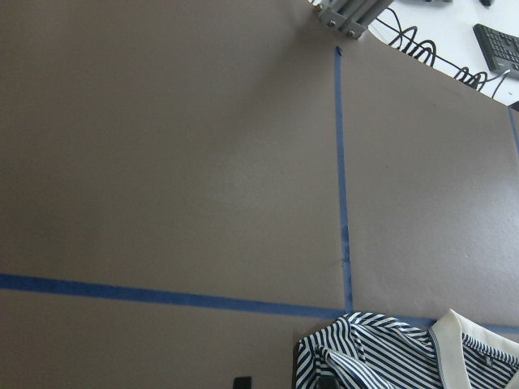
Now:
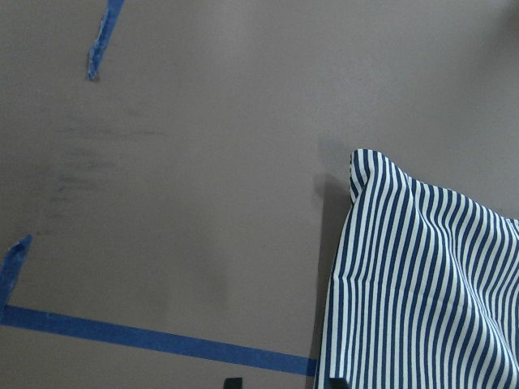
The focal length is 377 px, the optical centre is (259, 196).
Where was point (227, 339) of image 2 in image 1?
[34, 274]
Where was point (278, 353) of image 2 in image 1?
[82, 284]
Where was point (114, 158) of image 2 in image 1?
out of view
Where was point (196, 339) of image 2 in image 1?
[3, 275]
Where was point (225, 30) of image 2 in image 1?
[40, 22]
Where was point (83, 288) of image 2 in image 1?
out of view
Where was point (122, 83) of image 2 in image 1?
out of view
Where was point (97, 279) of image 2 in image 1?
out of view
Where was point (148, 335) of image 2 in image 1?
out of view
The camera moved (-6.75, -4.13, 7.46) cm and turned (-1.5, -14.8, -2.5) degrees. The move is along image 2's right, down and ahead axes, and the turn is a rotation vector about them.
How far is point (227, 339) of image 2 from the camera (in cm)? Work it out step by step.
Match in image 1: (34, 274)
Lens distortion: small
Corrected for the turn = (34, 274) rotated by (1.5, 14.8, 2.5) degrees = (149, 249)
Parallax in y = 249 − 339 = -90 px
Pixels from centre = 249 − 196 = 53 px
Depth = (focal length × move down − pixels from centre × move ahead) ÷ parallax = (377 × (-4.13) − 53 × 7.46) ÷ (-90) = (-1557.01 − 395.38) ÷ (-90) = -1952.39 ÷ (-90) = 21.7 cm
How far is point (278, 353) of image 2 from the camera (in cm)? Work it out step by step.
Match in image 1: (82, 284)
Lens distortion: small
Corrected for the turn = (82, 284) rotated by (1.5, 14.8, 2.5) degrees = (188, 262)
Parallax in y = 262 − 353 = -91 px
Pixels from centre = 262 − 196 = 66 px
Depth = (focal length × move down − pixels from centre × move ahead) ÷ parallax = (377 × (-4.13) − 66 × 7.46) ÷ (-91) = (-1557.01 − 492.36) ÷ (-91) = -2049.37 ÷ (-91) = 22.5 cm
